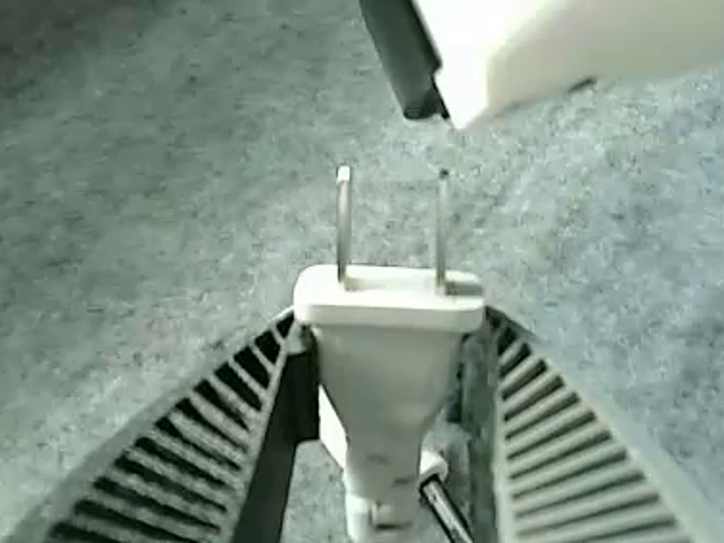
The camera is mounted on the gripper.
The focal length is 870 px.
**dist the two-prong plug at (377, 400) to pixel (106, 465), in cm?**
Approximately 4.1 centimetres.

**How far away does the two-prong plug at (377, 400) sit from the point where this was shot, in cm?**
The depth is 12.1 centimetres.

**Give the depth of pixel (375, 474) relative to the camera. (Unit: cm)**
Looks like 12.7 centimetres.

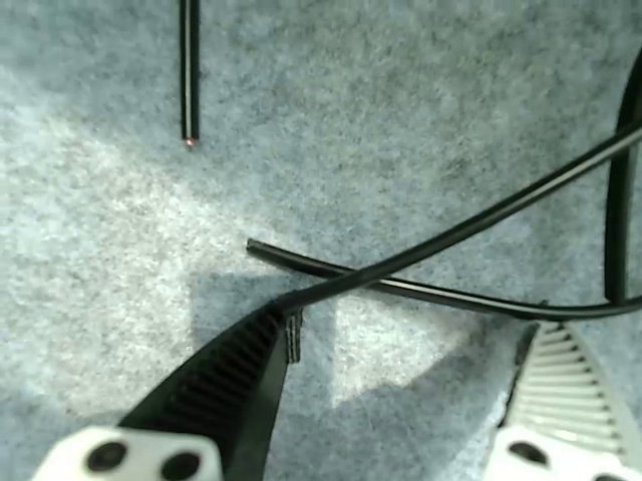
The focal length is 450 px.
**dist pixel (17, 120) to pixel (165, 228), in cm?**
Approximately 4.3 centimetres.

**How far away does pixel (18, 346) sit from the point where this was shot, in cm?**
The depth is 12.3 centimetres.

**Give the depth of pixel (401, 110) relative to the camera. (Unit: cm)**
Looks like 12.0 centimetres.

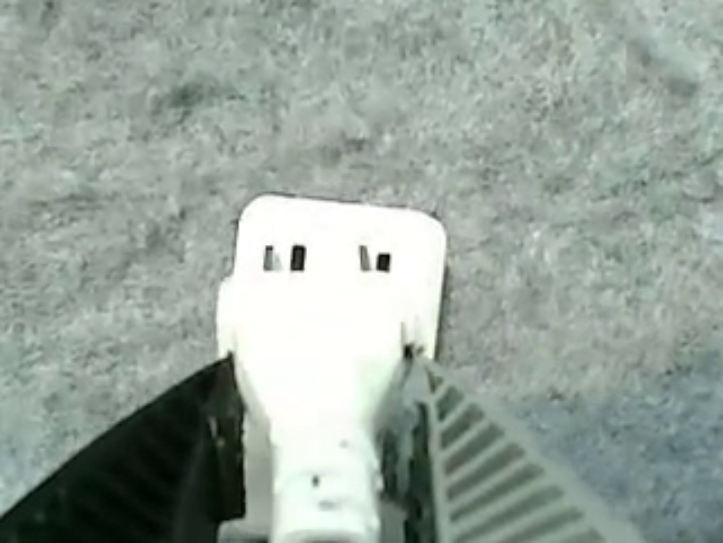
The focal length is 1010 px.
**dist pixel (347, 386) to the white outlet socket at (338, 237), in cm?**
Approximately 3.1 centimetres.

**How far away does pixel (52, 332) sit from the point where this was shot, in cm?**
The depth is 15.5 centimetres.

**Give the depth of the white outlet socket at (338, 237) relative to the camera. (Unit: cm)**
Looks like 15.3 centimetres.

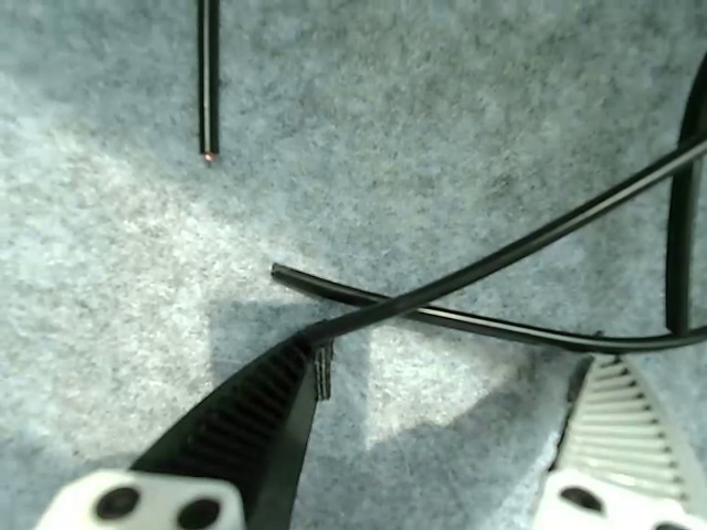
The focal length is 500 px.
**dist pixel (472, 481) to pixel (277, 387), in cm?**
Approximately 7.1 centimetres.

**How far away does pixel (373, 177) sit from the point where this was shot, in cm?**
The depth is 12.0 centimetres.

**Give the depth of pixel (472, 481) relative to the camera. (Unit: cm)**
Looks like 14.1 centimetres.

